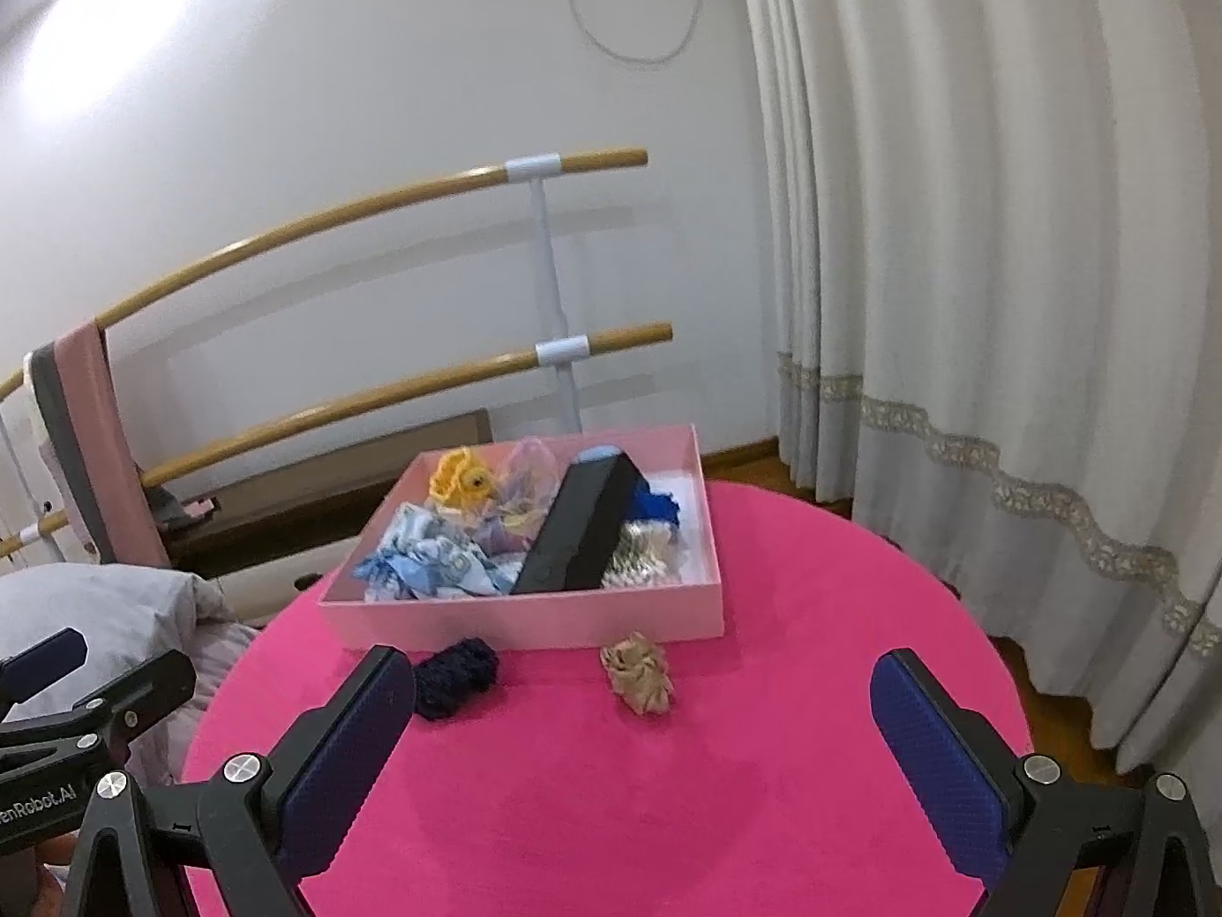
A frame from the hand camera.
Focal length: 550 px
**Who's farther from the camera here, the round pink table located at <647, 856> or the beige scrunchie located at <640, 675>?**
beige scrunchie

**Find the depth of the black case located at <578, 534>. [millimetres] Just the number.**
374

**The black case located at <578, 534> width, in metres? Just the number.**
0.058

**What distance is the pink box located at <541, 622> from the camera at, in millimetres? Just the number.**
343

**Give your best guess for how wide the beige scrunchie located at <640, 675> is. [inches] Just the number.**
1.4

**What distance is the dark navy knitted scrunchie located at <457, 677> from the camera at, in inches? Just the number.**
12.4

